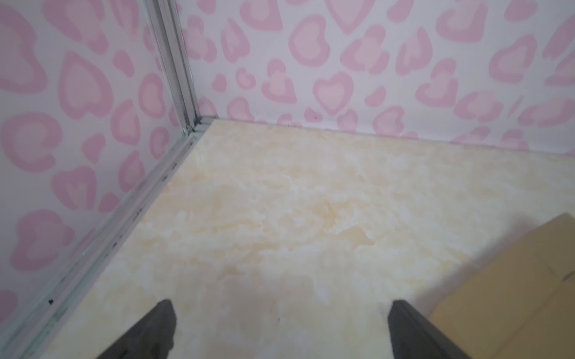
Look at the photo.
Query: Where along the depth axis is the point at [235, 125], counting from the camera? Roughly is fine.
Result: 44 cm or so.
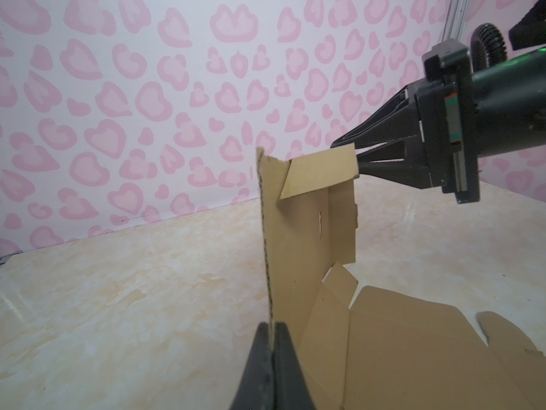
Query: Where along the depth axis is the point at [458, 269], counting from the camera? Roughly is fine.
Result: 36 cm or so.
